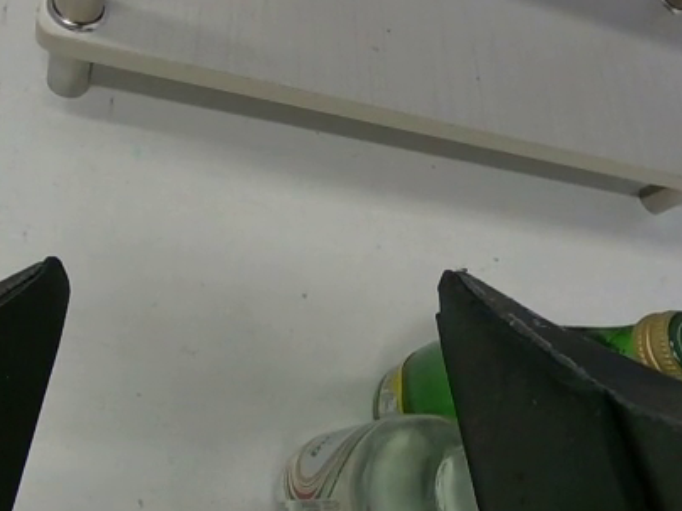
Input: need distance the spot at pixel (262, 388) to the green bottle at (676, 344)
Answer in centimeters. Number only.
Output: 20.5
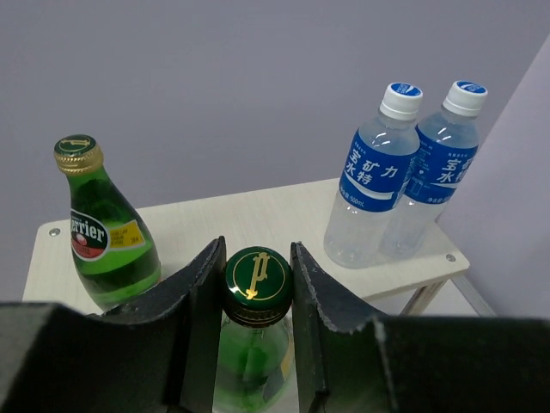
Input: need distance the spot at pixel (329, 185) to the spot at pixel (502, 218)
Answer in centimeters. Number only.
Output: 51.2
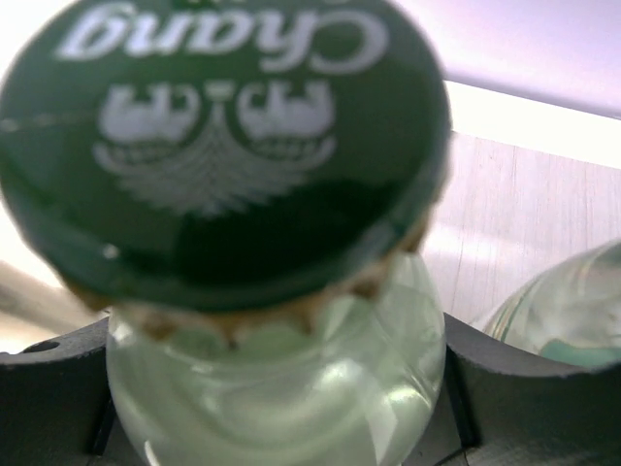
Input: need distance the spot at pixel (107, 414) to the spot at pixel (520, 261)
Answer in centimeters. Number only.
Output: 19.3
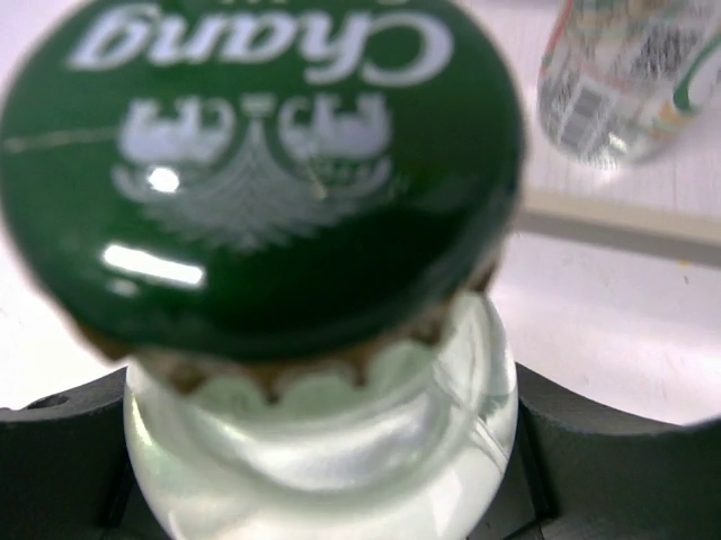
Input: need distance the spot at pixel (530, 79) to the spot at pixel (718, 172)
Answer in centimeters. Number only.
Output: 9.3
